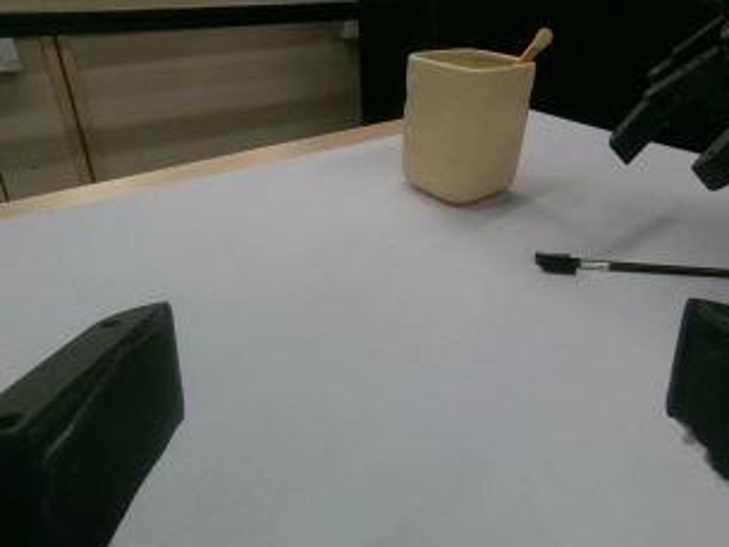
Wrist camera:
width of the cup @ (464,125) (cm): 9.8
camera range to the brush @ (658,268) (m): 0.357
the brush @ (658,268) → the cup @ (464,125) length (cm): 17.3
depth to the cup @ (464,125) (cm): 39.5
